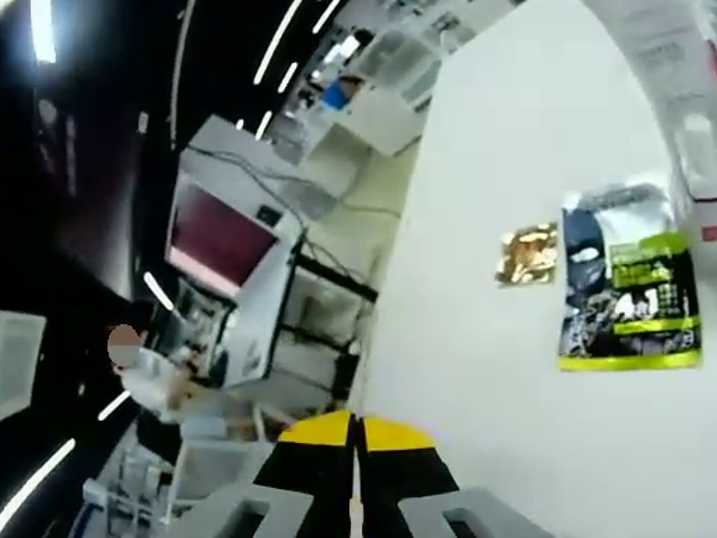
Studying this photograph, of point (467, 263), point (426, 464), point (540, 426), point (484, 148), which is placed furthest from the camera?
point (484, 148)

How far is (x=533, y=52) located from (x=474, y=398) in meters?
0.574

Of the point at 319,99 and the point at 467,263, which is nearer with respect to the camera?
the point at 467,263

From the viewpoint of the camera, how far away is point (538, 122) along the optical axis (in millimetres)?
300

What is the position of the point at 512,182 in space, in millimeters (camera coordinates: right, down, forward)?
(182, -104, 308)

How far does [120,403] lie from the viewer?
124.75 inches

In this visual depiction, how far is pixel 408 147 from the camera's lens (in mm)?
2664

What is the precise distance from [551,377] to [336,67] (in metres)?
5.053

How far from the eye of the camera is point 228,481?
0.903 meters

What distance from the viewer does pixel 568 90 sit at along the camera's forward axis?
26.5 centimetres

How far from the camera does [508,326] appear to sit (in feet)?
0.777

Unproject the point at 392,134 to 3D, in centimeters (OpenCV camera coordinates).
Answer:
(31.3, -125.8, 256.0)

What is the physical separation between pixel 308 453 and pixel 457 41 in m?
2.202

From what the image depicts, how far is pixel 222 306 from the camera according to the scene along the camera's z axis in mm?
1253

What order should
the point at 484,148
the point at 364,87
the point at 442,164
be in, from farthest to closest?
the point at 364,87
the point at 442,164
the point at 484,148

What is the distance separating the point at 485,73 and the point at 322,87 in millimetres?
4447

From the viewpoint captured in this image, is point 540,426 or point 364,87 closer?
point 540,426

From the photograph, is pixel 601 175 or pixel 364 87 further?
pixel 364 87

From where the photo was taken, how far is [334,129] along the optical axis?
3.197m

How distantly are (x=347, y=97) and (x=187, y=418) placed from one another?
2769 mm

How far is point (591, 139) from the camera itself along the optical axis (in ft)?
0.713

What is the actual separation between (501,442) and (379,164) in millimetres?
3219

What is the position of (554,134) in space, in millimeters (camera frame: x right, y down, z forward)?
(232, -162, 269)
